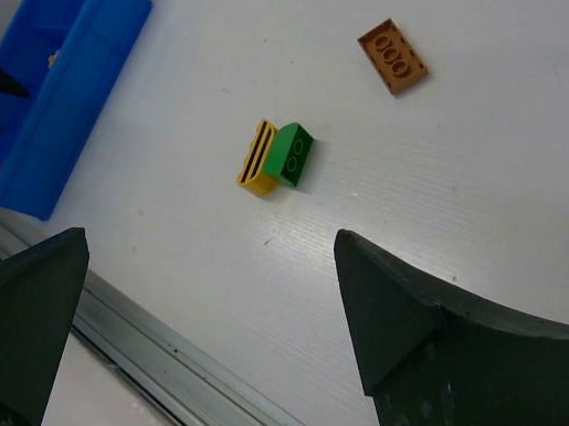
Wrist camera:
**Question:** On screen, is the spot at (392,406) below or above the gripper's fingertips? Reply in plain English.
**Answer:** The spot at (392,406) appears below the gripper's fingertips in the shot.

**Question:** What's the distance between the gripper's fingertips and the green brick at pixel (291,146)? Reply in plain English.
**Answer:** Distance from the claw tips to the green brick at pixel (291,146) is estimated at 221 mm.

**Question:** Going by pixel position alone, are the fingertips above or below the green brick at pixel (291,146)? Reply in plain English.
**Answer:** The fingertips appear below the green brick at pixel (291,146) in the picture.

